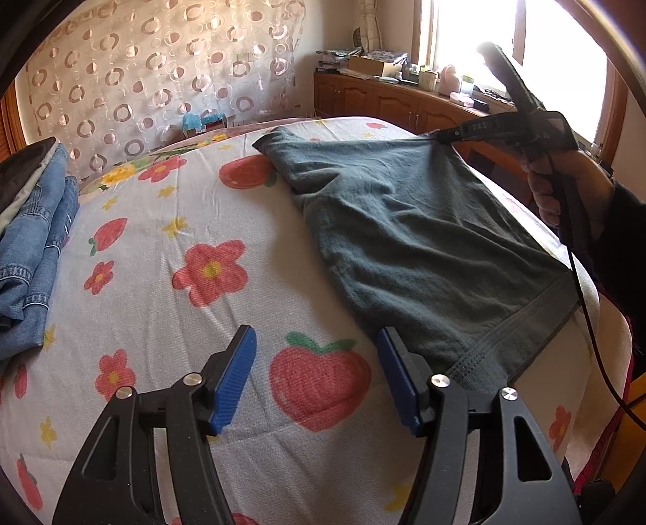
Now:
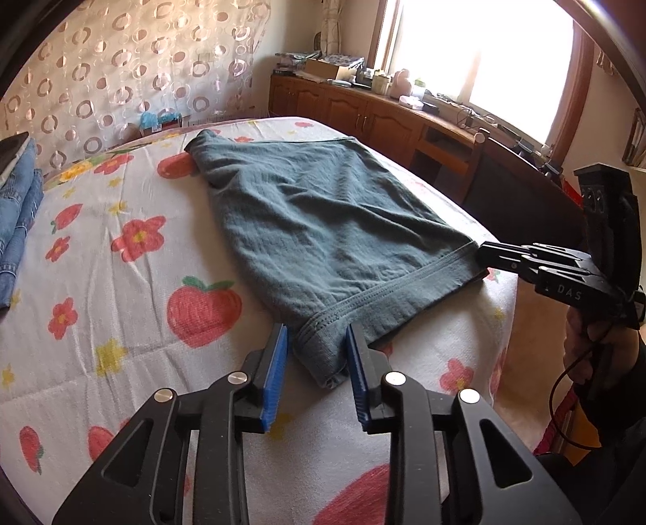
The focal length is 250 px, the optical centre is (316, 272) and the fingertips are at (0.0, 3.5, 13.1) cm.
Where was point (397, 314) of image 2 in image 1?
[522, 351]
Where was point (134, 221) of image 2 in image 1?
[200, 247]
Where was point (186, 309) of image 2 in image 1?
[298, 380]
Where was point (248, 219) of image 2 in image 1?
[356, 242]
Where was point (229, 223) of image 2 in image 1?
[336, 246]
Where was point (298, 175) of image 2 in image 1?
[397, 184]
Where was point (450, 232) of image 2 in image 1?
[549, 258]
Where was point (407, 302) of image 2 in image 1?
[529, 338]
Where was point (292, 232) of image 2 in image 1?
[408, 258]
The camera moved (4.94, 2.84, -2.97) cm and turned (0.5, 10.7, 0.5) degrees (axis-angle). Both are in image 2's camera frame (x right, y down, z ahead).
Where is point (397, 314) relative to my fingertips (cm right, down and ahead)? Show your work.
Same point in image 1: (522, 351)
Lens distortion: too large to triangulate
Estimated depth ≈ 14.2 cm
Right of the camera ≈ 4.9 cm
Down from the camera ≈ 2.5 cm
From the fingertips = (right, down, depth) - fingertips = (4.9, 2.5, 14.2) - (0.0, 3.5, 13.1) = (4.9, -1.0, 1.1) cm
Is that point where the fingertips would close? maybe
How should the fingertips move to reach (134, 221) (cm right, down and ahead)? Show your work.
Same point in image 1: (200, 247)
Lens distortion: too large to triangulate
Estimated depth ≈ 17.2 cm
Right of the camera ≈ -15.9 cm
Down from the camera ≈ -4.4 cm
From the fingertips = (right, down, depth) - fingertips = (-15.9, -4.4, 17.2) - (0.0, 3.5, 13.1) = (-15.9, -7.9, 4.1) cm
Is that point where the fingertips would close? no
